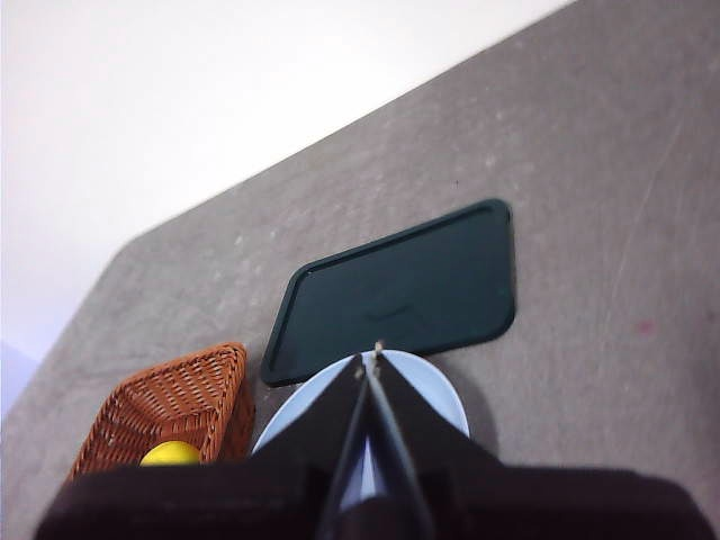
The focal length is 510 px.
### In a horizontally flipped, selfie-style version of this photo, is the bright yellow lemon on the left or right?
Right.

### When packing items in order from the camera's right side to its left side, would the gripper be packed before the bright yellow lemon?
Yes.

